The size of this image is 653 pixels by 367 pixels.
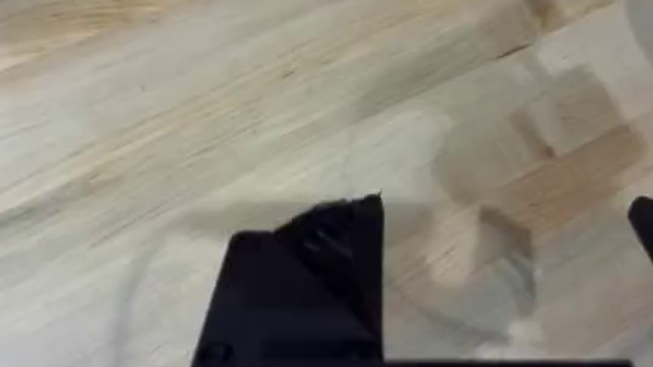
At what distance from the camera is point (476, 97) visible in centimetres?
41.3

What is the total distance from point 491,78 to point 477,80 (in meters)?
0.011

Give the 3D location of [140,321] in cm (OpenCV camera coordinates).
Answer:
(-12.1, 9.1, 38.0)

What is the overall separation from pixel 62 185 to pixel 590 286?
15.06 inches

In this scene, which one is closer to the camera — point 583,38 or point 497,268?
point 497,268

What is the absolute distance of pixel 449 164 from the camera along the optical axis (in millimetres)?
404

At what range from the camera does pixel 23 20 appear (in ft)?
1.338

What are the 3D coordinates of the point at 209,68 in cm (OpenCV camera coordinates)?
(-8.4, -8.4, 40.8)

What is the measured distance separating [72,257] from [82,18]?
0.555ft

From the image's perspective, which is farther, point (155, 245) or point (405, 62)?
point (405, 62)

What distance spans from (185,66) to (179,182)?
8.5cm

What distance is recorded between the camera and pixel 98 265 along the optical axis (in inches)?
15.13

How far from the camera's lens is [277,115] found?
405 millimetres

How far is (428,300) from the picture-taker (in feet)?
1.275

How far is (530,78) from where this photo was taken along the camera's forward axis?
418 mm

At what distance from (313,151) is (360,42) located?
0.092m

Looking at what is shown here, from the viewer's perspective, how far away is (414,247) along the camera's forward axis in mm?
394

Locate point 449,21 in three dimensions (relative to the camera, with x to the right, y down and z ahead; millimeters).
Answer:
(97, -128, 422)

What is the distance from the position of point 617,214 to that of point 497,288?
114 millimetres

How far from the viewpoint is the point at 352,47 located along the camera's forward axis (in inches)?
16.35
